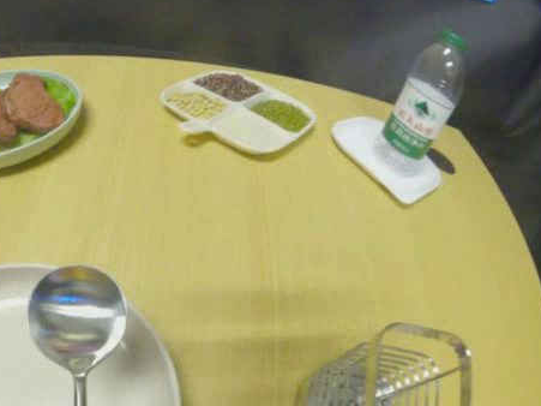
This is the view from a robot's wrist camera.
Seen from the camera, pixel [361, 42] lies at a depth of 24.9 inches.
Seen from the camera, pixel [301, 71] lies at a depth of 26.8 inches.
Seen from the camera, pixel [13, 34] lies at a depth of 21.9 inches.
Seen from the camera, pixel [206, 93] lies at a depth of 19.7 inches.
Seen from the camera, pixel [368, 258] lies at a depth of 15.1 inches.
